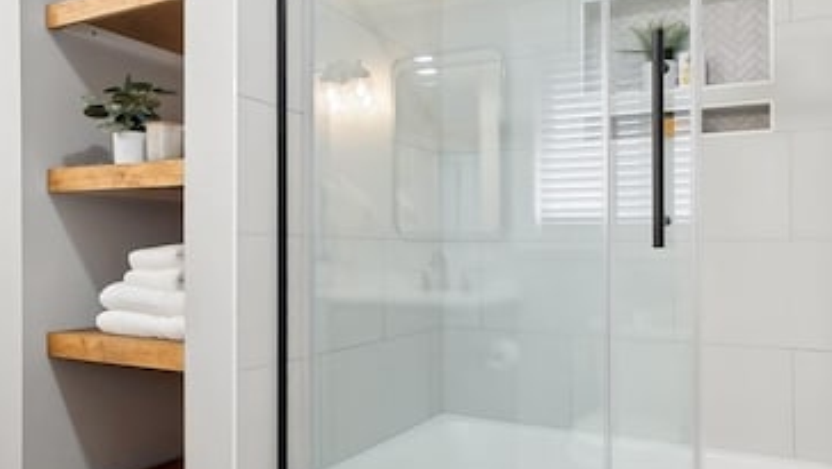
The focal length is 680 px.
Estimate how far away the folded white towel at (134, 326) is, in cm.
180.8
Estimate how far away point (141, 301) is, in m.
1.820
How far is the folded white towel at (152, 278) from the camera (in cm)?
182.9
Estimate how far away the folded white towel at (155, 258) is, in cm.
187.2
